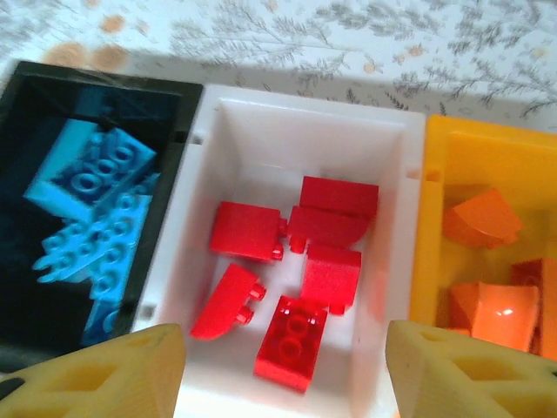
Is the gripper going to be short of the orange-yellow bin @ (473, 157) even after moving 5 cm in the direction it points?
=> Yes
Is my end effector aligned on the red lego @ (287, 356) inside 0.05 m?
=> No
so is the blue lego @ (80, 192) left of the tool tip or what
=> Yes
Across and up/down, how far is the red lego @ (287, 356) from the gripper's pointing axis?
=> Right by 0.3 cm, down by 8.2 cm
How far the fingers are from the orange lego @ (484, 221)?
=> 16.5 cm
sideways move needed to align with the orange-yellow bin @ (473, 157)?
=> Right by 10.5 cm
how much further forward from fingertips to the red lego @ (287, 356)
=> 6.6 cm
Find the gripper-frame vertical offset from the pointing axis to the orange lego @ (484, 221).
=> Down by 2.1 cm
